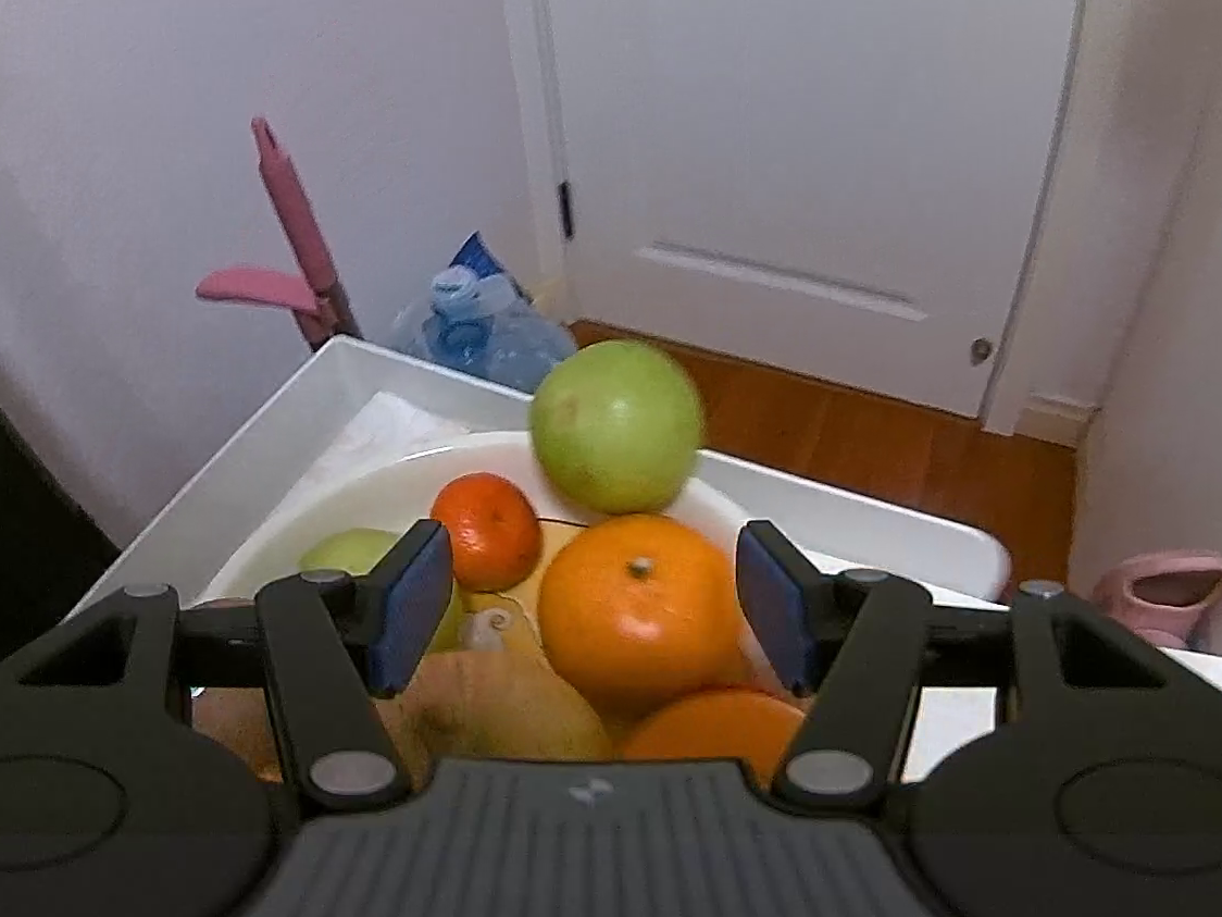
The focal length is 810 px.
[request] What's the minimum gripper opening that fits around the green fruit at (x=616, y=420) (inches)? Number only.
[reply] 2.0
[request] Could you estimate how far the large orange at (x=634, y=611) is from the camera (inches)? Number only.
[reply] 8.2
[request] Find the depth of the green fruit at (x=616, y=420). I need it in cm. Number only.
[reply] 23.1
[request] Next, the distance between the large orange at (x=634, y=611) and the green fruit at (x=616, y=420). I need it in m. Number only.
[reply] 0.055
